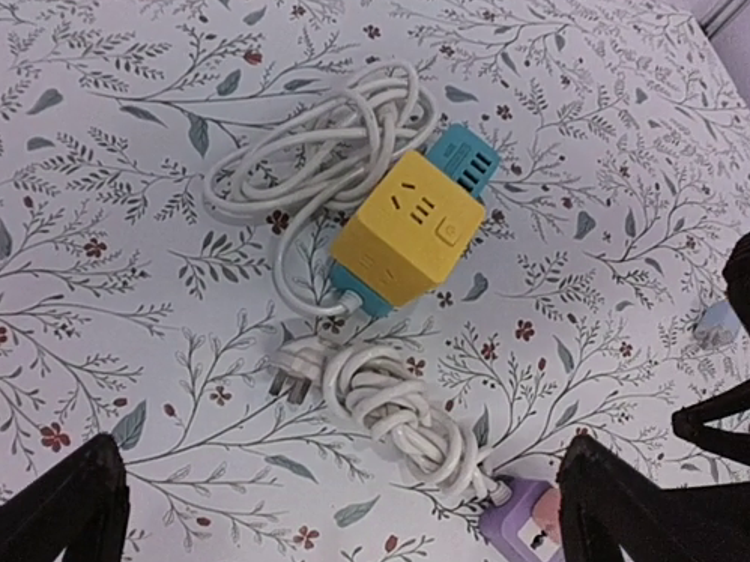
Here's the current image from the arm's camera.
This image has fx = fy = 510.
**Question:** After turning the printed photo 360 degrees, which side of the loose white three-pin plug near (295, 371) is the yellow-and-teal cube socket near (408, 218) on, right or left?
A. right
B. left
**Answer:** A.

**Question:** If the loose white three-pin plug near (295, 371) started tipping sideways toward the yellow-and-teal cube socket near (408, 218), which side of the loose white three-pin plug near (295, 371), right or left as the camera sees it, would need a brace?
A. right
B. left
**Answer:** A.

